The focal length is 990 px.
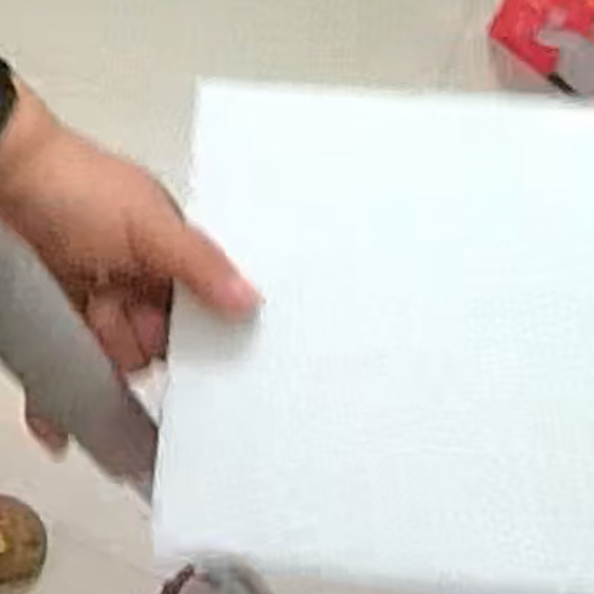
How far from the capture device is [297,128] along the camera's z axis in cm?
43.1

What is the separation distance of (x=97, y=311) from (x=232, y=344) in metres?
0.061

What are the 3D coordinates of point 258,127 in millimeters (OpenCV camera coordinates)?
(-17, -75, 432)

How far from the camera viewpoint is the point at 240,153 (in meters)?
0.436

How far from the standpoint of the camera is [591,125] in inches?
16.06

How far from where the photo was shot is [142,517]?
3.986 ft

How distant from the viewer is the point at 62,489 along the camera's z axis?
119.1 centimetres

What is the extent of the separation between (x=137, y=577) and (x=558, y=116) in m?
0.956

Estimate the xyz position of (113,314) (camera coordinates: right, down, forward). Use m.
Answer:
(-0.079, 0.007, 0.428)

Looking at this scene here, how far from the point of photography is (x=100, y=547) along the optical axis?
1.218 metres

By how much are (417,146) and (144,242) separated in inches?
4.87

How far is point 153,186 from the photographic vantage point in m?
0.413

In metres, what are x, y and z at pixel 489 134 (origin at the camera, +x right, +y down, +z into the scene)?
(0.081, -0.069, 0.418)

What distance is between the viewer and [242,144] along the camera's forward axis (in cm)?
43.5

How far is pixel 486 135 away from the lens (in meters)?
0.418
